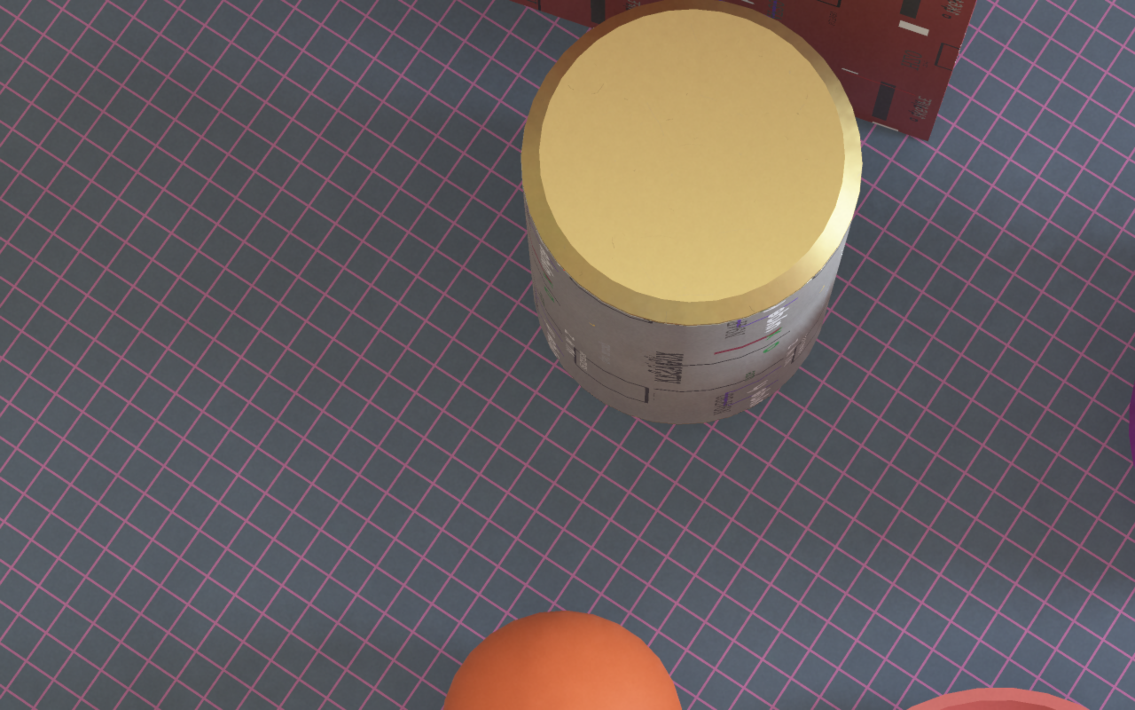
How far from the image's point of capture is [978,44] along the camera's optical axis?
0.77m

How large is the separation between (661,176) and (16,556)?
0.20 metres

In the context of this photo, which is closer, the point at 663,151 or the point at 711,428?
the point at 663,151

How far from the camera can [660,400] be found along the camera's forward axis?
28.13 inches

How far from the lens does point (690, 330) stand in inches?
25.37

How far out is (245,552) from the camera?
2.418ft

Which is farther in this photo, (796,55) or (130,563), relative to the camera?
(130,563)

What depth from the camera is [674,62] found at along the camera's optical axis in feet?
2.13

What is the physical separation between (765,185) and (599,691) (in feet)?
0.40

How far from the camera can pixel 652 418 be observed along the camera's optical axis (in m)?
0.73

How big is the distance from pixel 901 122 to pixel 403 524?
6.32 inches

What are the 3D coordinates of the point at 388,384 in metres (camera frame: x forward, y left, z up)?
(0.746, 0.045, -0.007)

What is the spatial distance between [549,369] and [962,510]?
10.8 centimetres

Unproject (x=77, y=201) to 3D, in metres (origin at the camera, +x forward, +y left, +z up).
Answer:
(0.759, 0.124, 0.039)

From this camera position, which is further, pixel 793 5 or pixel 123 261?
pixel 123 261

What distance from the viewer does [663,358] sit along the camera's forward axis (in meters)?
0.67

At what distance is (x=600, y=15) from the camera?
2.477 ft

